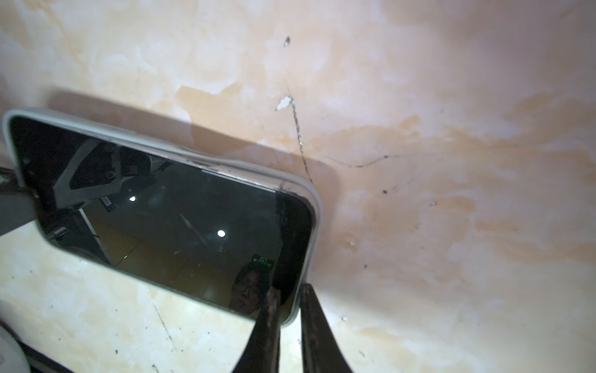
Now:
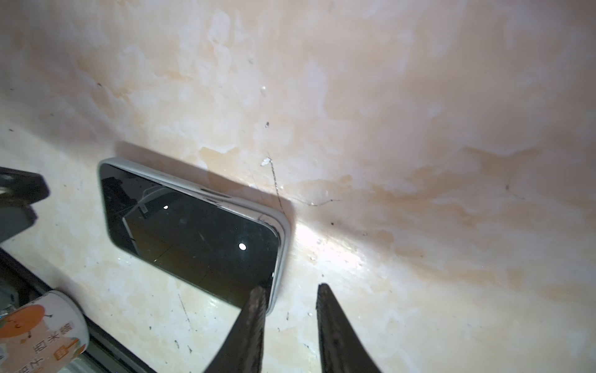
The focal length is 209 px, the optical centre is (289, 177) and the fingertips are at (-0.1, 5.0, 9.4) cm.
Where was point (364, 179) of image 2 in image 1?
[440, 120]
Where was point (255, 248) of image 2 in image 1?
[273, 232]
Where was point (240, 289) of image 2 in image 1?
[245, 292]
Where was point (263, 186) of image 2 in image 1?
[279, 143]
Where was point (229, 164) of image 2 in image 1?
[225, 112]
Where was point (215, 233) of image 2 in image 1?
[209, 215]
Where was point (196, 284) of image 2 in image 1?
[180, 290]
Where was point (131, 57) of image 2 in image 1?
out of view
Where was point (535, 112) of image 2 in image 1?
out of view
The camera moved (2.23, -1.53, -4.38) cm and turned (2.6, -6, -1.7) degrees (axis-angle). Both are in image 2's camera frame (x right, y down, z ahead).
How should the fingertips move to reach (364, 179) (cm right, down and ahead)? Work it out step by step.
Same point in image 1: (440, 120)
Lens distortion: small
With the camera's turn undone = (440, 120) rotated by (-2.6, 6, 1.7) degrees = (476, 131)
Disparity in x = 476 - 364 = 112 px
Pixels from centre = 476 - 289 = 187 px
Depth = (focal length × move right - pixels from centre × move ahead) / disparity = (209 × 2.23 - 187 × (-4.38)) / 112 = (466.07 - (-819.06)) / 112 = 1285.13 / 112 = 11.5 cm
Right of the camera = (x - centre x) × depth / focal length = (364 - 289) × 11.5 / 209 = 4.1 cm
Down from the camera = (y - centre y) × depth / focal length = (179 - 177) × 11.5 / 209 = 0.1 cm
Offset = (right, down, depth) - fingertips = (4.1, 0.1, 11.5) - (-0.1, 5.0, 9.4) = (4.2, -4.9, 2.1) cm
Would closing now pinch that exact spot? no
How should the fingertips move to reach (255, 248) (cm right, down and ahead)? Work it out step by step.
Same point in image 1: (273, 232)
Lens distortion: small
With the camera's turn undone = (273, 232) rotated by (-2.6, 6, 1.7) degrees = (293, 242)
Disparity in x = 293 - 255 = 38 px
Pixels from centre = 293 - 289 = 4 px
Depth = (focal length × move right - pixels from centre × move ahead) / disparity = (209 × 2.23 - 4 × (-4.38)) / 38 = (466.07 - (-17.52)) / 38 = 483.59 / 38 = 12.7 cm
Right of the camera ≈ -2.0 cm
Down from the camera ≈ 4.0 cm
Offset = (right, down, depth) - fingertips = (-2.0, 4.0, 12.7) - (-0.1, 5.0, 9.4) = (-1.9, -1.0, 3.3) cm
Would closing now pinch that exact spot? no
